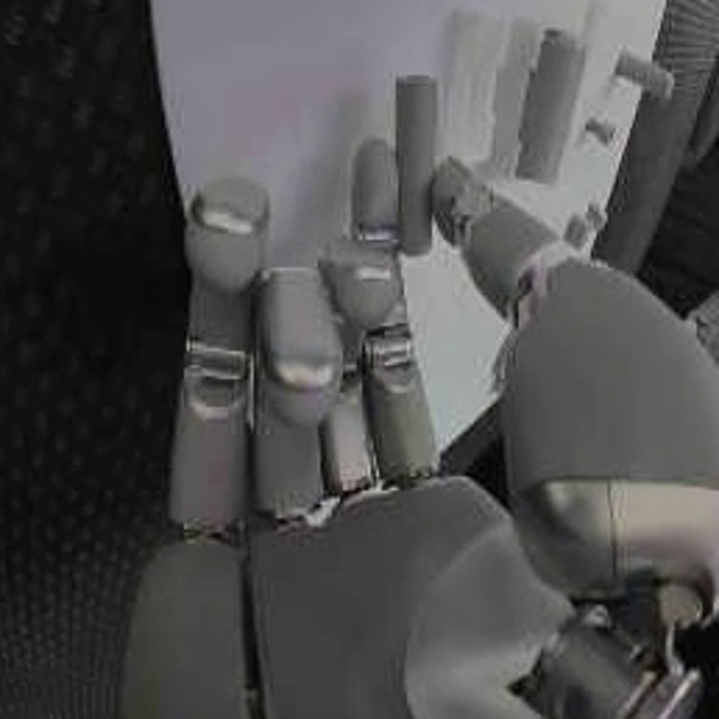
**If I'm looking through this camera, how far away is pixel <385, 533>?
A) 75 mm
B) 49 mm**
A) 75 mm

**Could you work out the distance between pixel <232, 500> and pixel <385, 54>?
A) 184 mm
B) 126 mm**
B) 126 mm

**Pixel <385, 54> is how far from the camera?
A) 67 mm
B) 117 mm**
B) 117 mm

